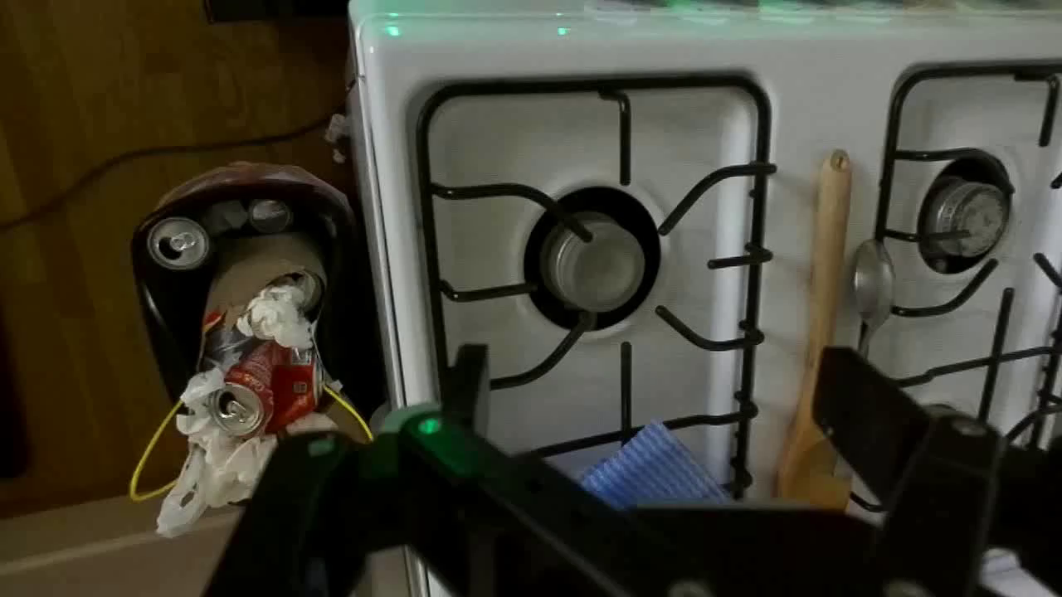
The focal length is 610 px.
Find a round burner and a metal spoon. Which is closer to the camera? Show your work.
Round burner: pixel (595, 276), depth ~ 40.1 cm
Metal spoon: pixel (872, 279), depth ~ 45.2 cm
Comparison: 40.1 < 45.2
Closer to the camera: round burner
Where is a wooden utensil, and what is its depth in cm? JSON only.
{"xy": [809, 486], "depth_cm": 49.0}
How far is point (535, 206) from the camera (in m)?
0.389
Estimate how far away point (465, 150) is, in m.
0.362
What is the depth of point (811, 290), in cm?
44.6
